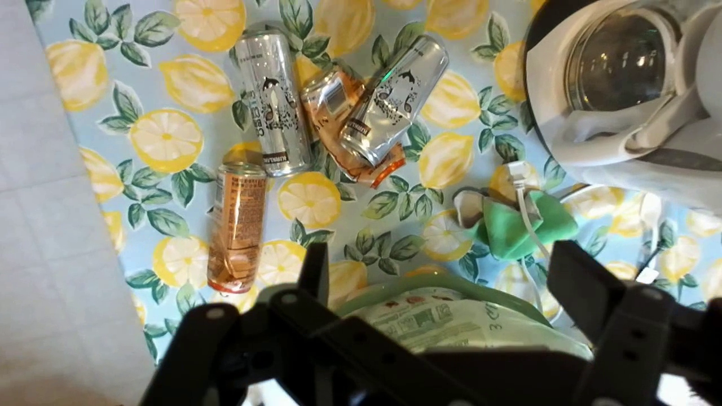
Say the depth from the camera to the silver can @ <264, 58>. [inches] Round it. Looks like 17 inches.
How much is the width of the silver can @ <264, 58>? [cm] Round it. That'd be about 5 centimetres.
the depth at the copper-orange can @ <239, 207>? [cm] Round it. Depth: 47 centimetres.
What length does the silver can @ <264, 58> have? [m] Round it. I'd put the silver can @ <264, 58> at 0.15 metres.
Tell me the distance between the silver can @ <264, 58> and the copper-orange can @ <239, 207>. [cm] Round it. Just about 17 centimetres.
